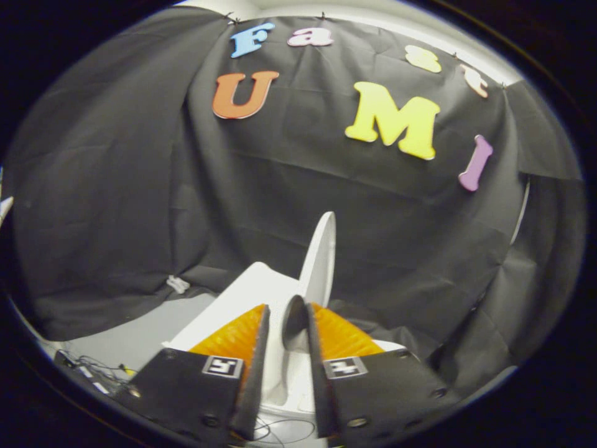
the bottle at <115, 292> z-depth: No bottle in this image
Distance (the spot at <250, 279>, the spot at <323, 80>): 36.6 inches
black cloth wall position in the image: <138, 205>
